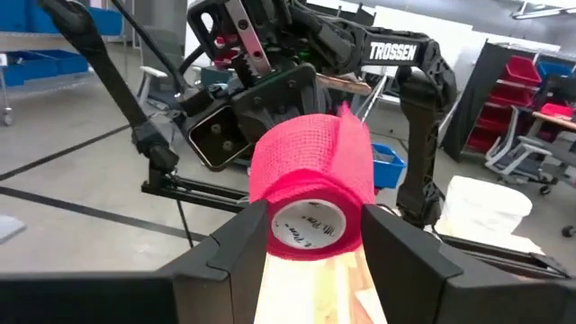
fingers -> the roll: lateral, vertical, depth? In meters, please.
left by 0.002 m, up by 0.018 m, forward by 0.002 m
